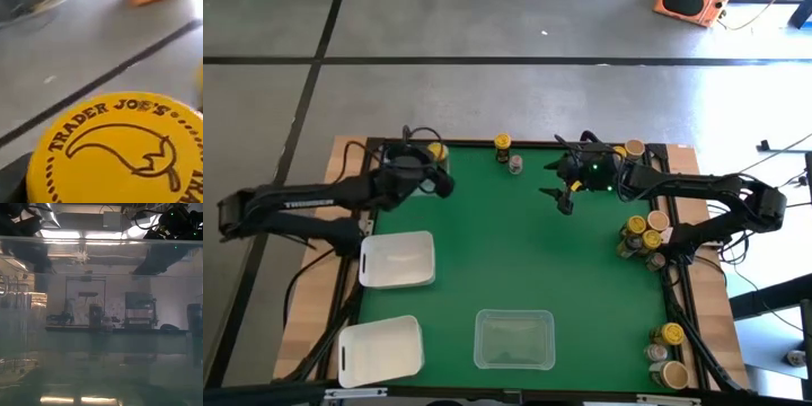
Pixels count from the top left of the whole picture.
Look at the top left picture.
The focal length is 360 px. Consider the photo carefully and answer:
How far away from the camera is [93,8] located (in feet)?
8.535

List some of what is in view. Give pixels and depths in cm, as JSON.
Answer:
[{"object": "yellow lid", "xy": [130, 183], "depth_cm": 7.7}]

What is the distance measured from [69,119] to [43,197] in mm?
21

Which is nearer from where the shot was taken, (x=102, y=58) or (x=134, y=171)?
(x=134, y=171)

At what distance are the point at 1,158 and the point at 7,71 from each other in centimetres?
74.7

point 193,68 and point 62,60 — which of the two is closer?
point 193,68

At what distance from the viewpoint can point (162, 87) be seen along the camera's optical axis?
1764 millimetres

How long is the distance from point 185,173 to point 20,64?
2.241m

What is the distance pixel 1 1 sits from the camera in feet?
9.597

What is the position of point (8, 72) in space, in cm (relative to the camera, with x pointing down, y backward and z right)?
(-17.7, -220.4, -57.8)

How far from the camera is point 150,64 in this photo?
192.2 cm

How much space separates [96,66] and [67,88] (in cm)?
22.6

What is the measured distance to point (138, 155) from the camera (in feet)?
0.265

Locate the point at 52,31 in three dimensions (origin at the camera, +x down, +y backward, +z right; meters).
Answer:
(-0.481, -2.483, -0.340)

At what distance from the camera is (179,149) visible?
0.081 m

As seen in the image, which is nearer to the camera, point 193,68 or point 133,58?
point 193,68

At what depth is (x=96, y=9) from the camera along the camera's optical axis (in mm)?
2576

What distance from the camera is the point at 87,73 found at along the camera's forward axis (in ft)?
6.575
